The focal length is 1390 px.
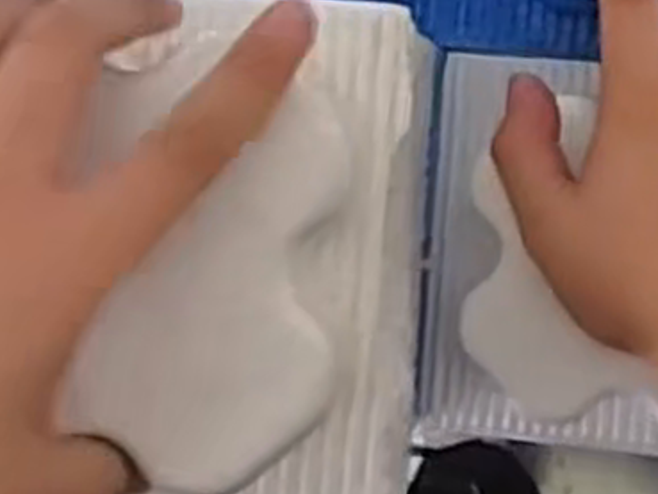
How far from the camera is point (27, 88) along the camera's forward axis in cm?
31.8

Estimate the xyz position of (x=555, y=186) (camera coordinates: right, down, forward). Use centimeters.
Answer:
(7.8, -2.1, 48.1)

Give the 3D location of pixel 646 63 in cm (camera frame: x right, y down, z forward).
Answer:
(10.8, -6.2, 47.2)

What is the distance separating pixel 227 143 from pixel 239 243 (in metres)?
0.04

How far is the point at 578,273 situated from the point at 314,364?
0.15 meters

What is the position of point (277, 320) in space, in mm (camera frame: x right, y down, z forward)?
(-13, 18, 352)

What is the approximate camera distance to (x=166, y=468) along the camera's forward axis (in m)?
0.36

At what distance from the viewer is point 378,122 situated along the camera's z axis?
1.294ft

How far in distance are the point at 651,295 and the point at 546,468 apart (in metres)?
1.07

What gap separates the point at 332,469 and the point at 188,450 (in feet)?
0.20

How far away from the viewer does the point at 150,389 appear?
35.5 cm

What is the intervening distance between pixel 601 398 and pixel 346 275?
14.8cm

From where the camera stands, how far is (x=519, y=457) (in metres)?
1.42

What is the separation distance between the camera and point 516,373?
1.679ft

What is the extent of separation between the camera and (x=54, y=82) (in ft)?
1.06

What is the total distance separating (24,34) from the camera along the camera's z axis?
0.32 metres

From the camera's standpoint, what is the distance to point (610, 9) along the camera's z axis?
47.5cm
